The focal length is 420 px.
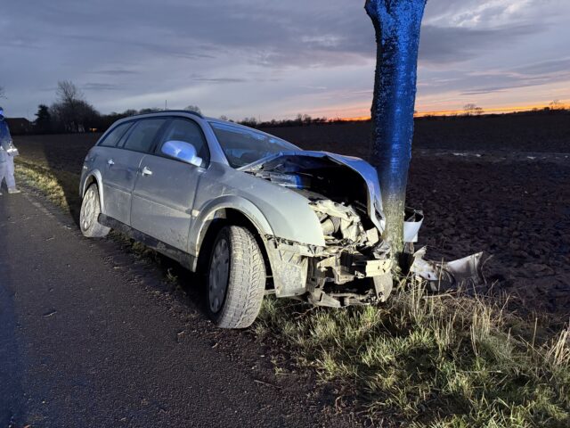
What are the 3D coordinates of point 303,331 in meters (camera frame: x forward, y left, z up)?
(3.35, -0.14, -0.93)

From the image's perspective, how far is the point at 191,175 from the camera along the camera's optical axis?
3951 millimetres

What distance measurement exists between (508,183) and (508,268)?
25.5 ft

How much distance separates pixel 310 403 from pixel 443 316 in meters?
1.41

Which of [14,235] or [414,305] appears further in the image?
[14,235]

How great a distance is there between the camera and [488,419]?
7.52 ft

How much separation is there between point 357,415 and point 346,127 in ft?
197

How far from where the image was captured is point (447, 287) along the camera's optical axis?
4305 mm

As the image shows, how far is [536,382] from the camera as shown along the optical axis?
2.61m

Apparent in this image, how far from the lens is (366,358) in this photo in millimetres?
2902

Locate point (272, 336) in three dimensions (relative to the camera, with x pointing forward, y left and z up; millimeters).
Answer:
(3404, 97, -986)

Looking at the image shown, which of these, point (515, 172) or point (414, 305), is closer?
point (414, 305)

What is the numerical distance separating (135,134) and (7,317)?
8.67 ft

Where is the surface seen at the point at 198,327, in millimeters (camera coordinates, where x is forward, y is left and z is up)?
(3510, 721, -943)

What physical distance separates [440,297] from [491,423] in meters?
1.60

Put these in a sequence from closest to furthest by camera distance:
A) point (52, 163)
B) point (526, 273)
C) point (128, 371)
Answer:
1. point (128, 371)
2. point (526, 273)
3. point (52, 163)

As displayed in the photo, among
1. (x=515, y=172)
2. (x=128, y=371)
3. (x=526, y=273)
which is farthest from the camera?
(x=515, y=172)

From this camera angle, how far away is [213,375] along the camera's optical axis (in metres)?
2.87

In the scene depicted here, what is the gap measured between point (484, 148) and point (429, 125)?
110 ft

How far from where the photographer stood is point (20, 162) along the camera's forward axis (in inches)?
706

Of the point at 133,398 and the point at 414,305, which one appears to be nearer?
the point at 133,398

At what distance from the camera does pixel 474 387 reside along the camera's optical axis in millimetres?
2570

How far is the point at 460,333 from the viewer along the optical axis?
10.5 ft
